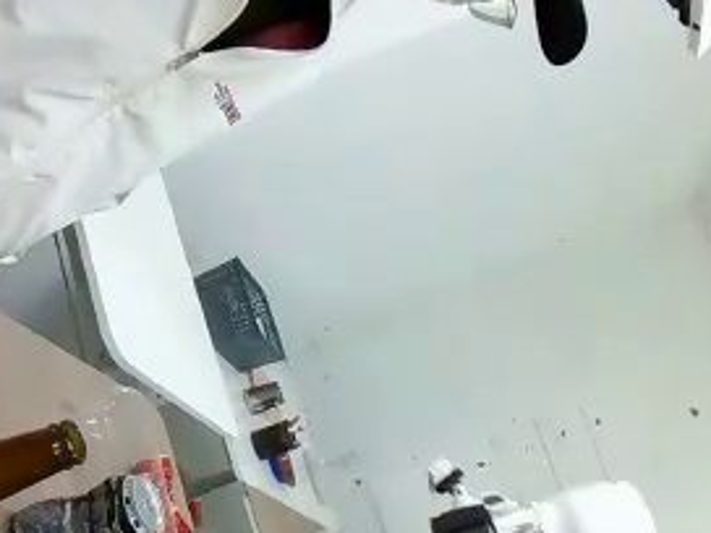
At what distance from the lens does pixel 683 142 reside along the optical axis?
10.432 feet

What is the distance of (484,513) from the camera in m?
1.007

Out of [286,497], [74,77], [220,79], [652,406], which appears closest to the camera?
[74,77]

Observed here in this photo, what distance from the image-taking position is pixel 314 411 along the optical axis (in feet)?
12.409

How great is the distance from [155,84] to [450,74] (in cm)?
183.6

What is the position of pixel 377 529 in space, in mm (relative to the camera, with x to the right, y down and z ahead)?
(99, 1016, 3591)

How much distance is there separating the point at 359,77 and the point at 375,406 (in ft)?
5.398

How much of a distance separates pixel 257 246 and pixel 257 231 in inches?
4.25

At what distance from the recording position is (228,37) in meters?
0.816

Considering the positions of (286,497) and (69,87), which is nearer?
(69,87)

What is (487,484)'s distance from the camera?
140.72 inches

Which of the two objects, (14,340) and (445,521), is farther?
(445,521)

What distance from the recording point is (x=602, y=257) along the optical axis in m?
3.727

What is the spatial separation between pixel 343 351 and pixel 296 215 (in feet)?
3.000

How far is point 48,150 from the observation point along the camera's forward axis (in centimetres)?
80.0

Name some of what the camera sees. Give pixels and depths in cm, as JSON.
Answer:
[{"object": "black can", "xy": [84, 521], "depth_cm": 72.4}]

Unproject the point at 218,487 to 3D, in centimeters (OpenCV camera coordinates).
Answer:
(-31.3, 50.8, 212.2)

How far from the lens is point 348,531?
3.602 metres
